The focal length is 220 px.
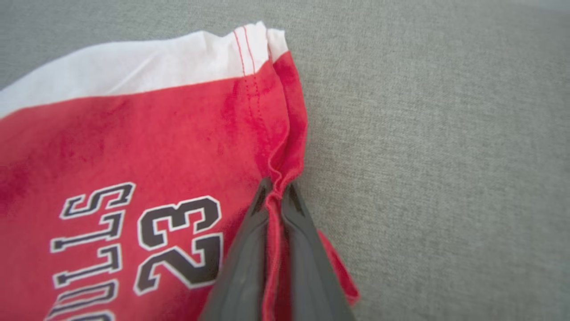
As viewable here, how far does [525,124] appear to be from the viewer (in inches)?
3.77

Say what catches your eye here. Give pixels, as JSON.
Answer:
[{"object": "garment", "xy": [133, 146]}]
